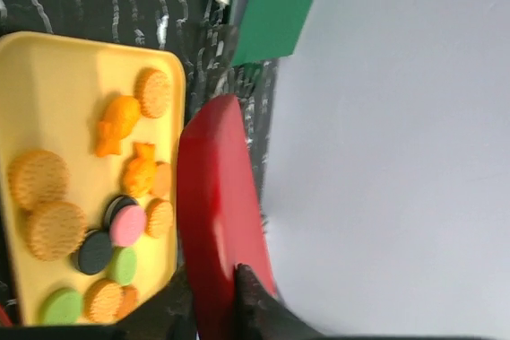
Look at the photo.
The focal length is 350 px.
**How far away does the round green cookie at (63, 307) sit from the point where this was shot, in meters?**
Approximately 0.320 m.

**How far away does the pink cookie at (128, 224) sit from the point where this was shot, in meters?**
Approximately 0.361 m.

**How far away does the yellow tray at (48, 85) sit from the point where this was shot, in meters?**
Approximately 0.258 m.

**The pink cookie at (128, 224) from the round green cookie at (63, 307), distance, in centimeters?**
I get 9.9 cm.

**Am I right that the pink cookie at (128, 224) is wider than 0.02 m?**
yes

